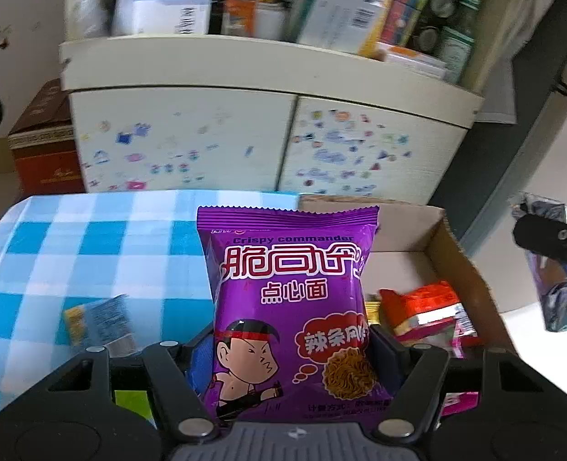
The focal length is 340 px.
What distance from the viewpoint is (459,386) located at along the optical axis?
77mm

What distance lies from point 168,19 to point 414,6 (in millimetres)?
315

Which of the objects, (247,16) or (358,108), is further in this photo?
(358,108)

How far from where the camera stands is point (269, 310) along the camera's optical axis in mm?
125

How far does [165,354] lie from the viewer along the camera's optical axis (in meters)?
0.089

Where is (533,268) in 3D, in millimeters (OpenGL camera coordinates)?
(120, -17, -130)

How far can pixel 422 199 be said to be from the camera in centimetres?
52.4

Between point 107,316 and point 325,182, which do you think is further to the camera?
point 325,182

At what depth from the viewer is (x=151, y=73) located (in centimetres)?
31.4

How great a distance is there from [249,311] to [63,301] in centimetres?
26.7

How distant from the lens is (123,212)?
0.383 meters

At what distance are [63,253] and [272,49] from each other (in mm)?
319

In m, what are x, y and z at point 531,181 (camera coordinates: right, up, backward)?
(0.354, 0.076, -0.389)

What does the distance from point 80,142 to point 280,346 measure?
367 millimetres

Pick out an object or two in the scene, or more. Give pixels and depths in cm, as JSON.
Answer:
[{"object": "purple noodle snack packet", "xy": [288, 301], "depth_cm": 12.7}, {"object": "cream cabinet", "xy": [260, 138], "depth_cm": 39.9}, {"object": "blue checked table", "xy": [79, 257], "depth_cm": 32.7}, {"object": "red-brown carton", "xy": [44, 151], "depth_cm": 50.1}, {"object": "open cardboard box", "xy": [452, 247], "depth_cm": 36.4}]

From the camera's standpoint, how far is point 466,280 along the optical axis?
1.113ft

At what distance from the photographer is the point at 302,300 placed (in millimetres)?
127

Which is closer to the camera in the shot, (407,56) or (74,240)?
(74,240)
